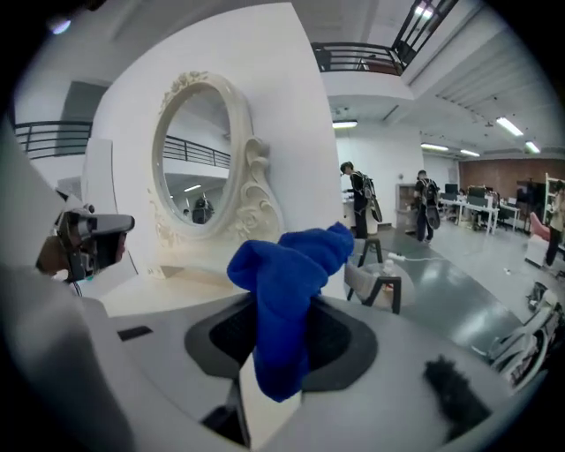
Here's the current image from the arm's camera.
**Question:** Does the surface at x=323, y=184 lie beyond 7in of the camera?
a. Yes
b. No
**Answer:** a

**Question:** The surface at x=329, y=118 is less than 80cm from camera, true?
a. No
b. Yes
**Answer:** b

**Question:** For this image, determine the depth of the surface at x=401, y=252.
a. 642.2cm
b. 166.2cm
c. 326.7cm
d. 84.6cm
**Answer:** b

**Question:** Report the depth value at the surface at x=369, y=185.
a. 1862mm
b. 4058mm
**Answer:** a

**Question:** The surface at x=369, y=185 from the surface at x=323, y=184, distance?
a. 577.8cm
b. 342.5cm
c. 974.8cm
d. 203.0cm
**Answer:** d

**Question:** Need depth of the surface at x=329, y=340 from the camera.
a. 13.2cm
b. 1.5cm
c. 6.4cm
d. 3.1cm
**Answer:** c

